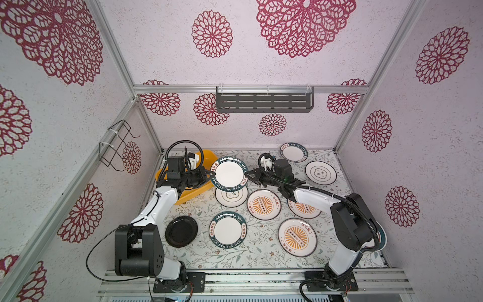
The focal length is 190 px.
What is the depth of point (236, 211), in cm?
96.2
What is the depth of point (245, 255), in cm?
82.4
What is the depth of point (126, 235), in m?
0.43
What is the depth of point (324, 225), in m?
0.92
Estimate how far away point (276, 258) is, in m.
0.82
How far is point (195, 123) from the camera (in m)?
1.13
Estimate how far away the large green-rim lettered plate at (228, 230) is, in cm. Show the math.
Edge pixels: (214, 243), (241, 216)
Physical size ≈ 17.5 cm
Size in pixels = √((241 − 214)² + (243 − 216)²) = 38 px
Depth = focal length × physical size ÷ size in pixels = 190 × 17.5 ÷ 38 = 87.5 cm
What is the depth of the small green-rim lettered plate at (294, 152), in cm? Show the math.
Edge pixels: (281, 146), (307, 159)
Physical size ≈ 18.9 cm
Size in pixels = √((307 − 281)² + (159 − 146)²) = 29 px
Depth = focal length × physical size ÷ size in pixels = 190 × 18.9 ÷ 29 = 123.8 cm
